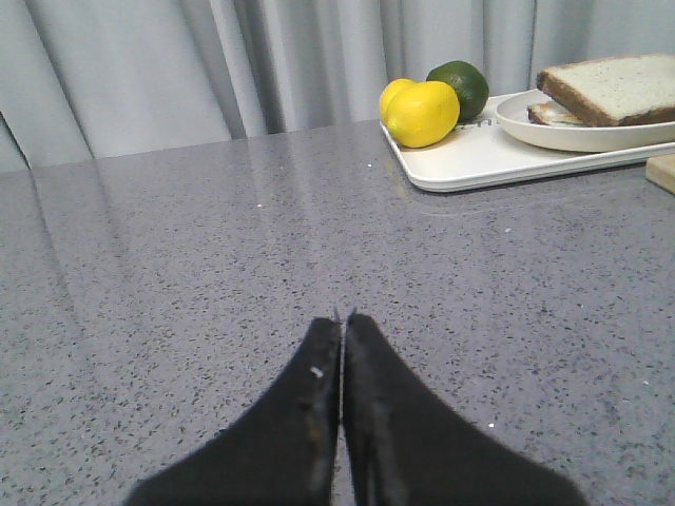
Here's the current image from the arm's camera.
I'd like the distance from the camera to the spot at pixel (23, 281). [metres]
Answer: About 0.381 metres.
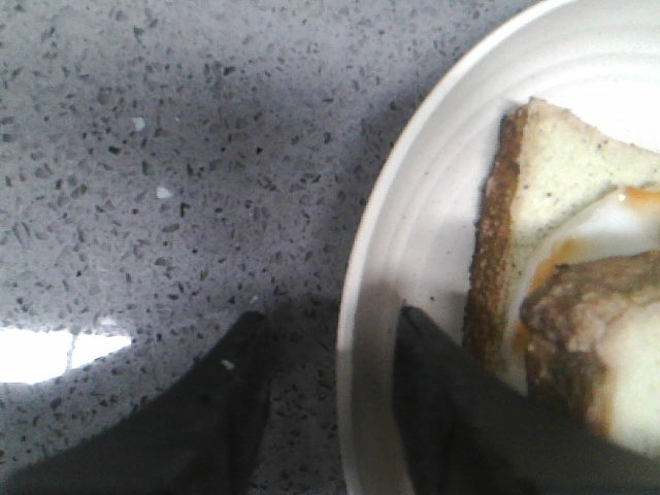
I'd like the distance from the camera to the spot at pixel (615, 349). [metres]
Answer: About 0.081 metres.
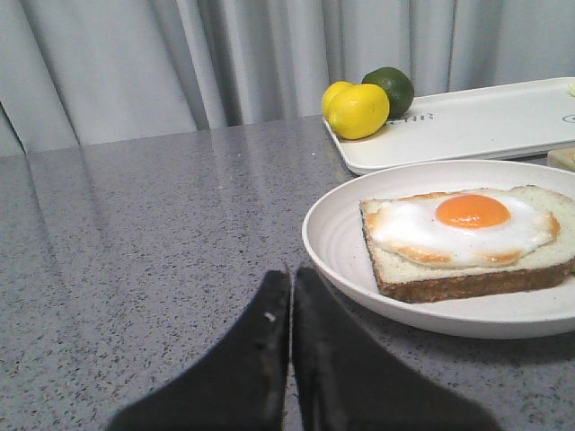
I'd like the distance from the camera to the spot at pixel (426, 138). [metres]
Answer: About 0.495 metres.
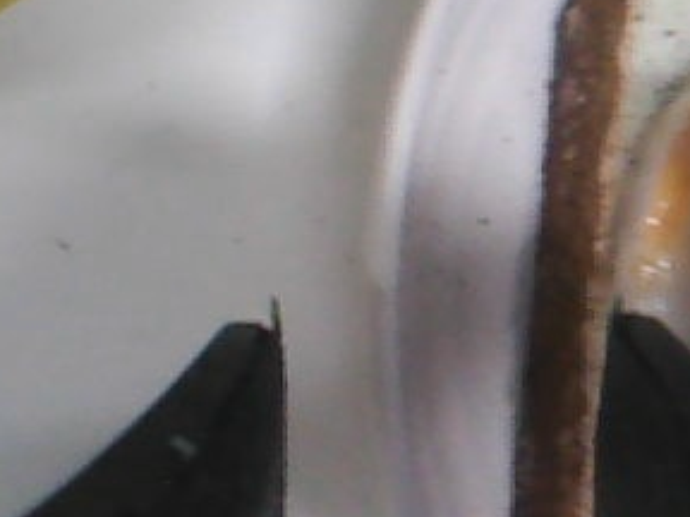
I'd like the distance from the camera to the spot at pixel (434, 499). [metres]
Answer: About 0.157 metres.
